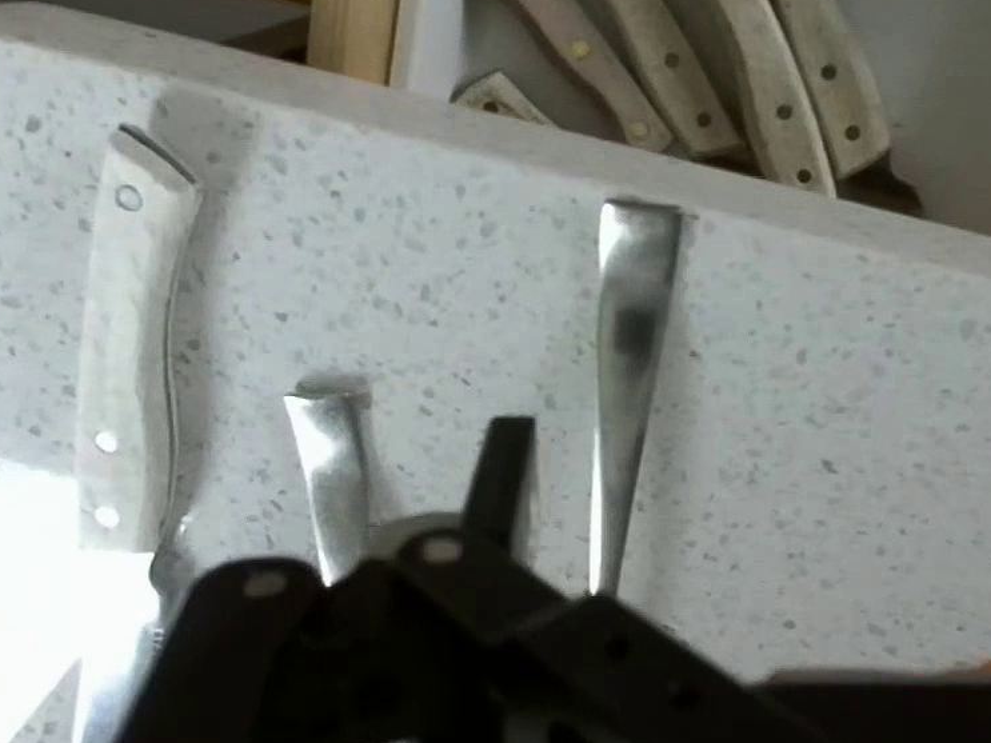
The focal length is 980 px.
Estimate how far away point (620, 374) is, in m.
0.238
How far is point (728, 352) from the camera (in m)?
0.235
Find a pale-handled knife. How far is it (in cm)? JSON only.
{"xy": [151, 194], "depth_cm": 21.7}
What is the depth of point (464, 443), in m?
0.252
